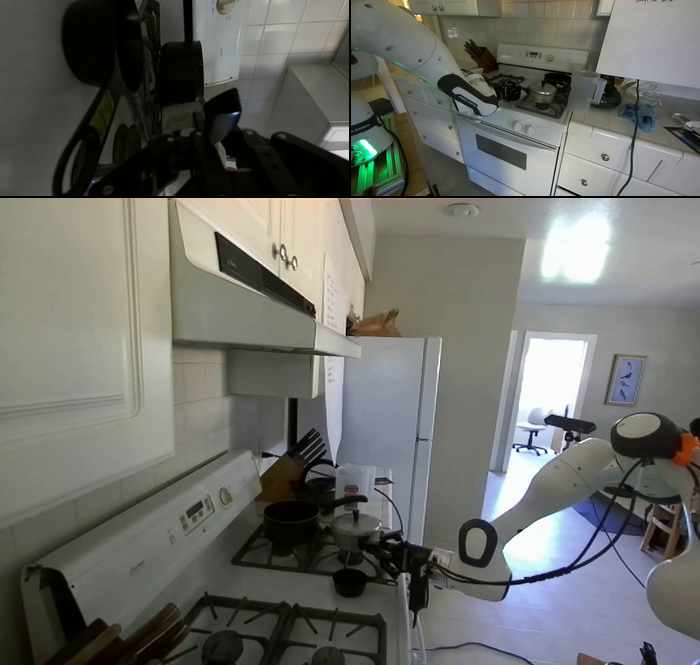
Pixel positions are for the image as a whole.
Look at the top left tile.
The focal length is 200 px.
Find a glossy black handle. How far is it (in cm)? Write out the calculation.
Position in the image: (221, 125)
Edge pixels: (214, 97), (231, 132)
Size in pixels = sqrt((231 - 214)**2 + (132 - 97)**2) = 39 px
Actual size ~ 2.2 cm
Depth = focal length * actual size / size in pixels = 200 * 2.2 / 39 = 11.3 cm
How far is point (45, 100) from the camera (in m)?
0.113
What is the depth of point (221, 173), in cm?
8.4
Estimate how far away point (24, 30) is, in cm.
9.9
